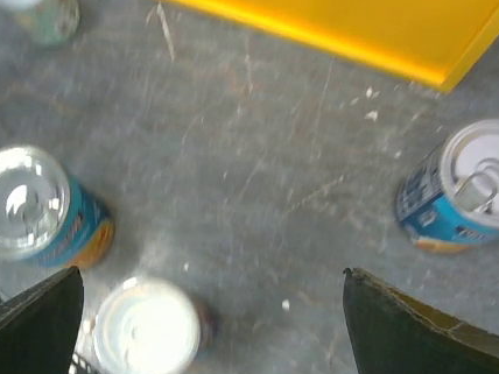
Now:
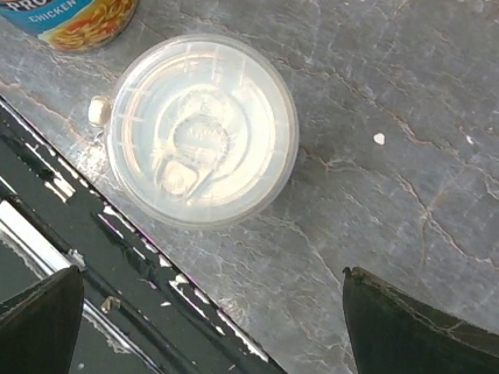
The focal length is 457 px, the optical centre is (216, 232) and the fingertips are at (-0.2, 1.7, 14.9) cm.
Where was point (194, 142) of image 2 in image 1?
[143, 335]
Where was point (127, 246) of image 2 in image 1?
out of view
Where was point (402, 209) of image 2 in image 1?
[312, 352]
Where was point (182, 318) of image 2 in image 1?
out of view
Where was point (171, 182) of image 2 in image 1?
[133, 359]
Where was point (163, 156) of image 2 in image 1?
[126, 347]
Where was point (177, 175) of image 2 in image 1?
[136, 355]
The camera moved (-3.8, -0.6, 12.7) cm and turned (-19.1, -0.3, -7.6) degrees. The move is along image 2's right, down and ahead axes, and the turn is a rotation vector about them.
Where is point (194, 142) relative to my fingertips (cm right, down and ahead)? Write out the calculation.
Same point in image 1: (143, 335)
Lens distortion: small
Without the rotation = (143, 335) rotated by (19.1, 0.3, 7.6) degrees = (144, 171)
Parallax in x = 144 - 194 = -50 px
Pixels from centre = 144 - 216 = -72 px
Depth = (focal length * move right - pixels from centre * move ahead) / parallax = (457 * (-3.8) - (-72) * 12.7) / (-50) = (-1736.6 - (-914.4)) / (-50) = -822.2 / (-50) = 16.4 cm
Right of the camera = (x - centre x) * depth / focal length = (194 - 216) * 16.4 / 457 = -0.8 cm
Down from the camera = (y - centre y) * depth / focal length = (142 - 232) * 16.4 / 457 = -3.2 cm
From the fingertips = (right, down, depth) - fingertips = (-0.8, -3.2, 16.4) - (-0.2, 1.7, 14.9) = (-0.6, -4.9, 1.5) cm
Between the fingers? no
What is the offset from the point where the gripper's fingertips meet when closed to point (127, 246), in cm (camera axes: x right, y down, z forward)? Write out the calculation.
Same point in image 1: out of view, so can't triangulate
Depth ≈ 30.5 cm
Right of the camera = (x - centre x) * depth / focal length = (127 - 216) * 30.5 / 457 = -5.9 cm
Down from the camera = (y - centre y) * depth / focal length = (246 - 232) * 30.5 / 457 = 0.9 cm
From the fingertips = (right, down, depth) - fingertips = (-5.9, 0.9, 30.5) - (-0.2, 1.7, 14.9) = (-5.7, -0.8, 15.6) cm
Between the fingers? no
